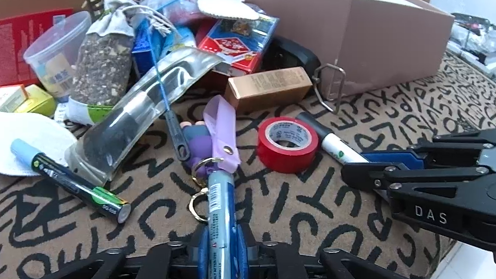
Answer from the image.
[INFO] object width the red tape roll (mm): 46
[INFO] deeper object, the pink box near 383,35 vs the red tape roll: pink box
